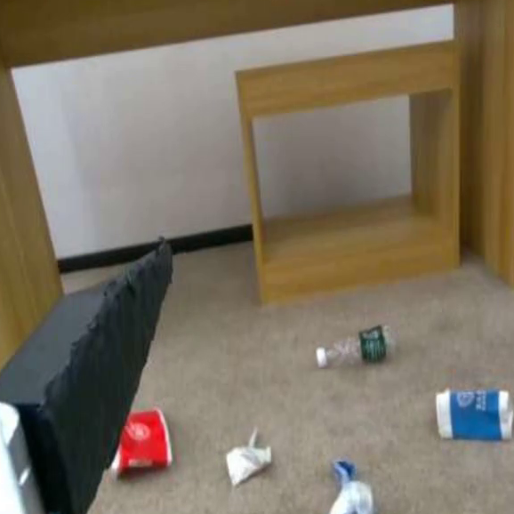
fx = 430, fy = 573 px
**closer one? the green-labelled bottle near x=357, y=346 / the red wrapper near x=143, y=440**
the red wrapper

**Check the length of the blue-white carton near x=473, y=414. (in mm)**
124 millimeters

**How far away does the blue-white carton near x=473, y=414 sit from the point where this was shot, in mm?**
703 millimeters

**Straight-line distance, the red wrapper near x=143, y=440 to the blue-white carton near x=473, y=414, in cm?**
57.1 centimeters

